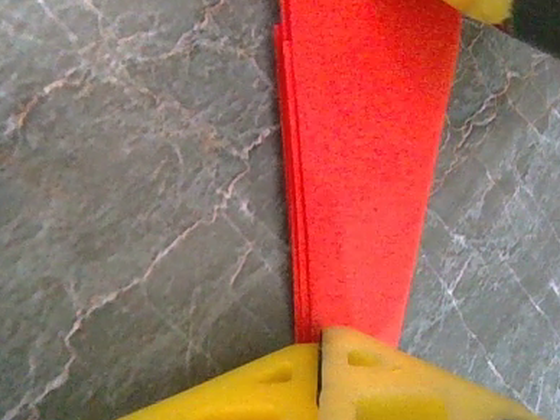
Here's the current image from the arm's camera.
Prompt: What left-right shift would put the TCP in line with the wedge near <358, 165> in centimetres?
Response: 0.5 right

Prompt: How far should the end effector advance along its axis to be level with the wedge near <358, 165> in centimetres? Digits only.
Response: 1.9

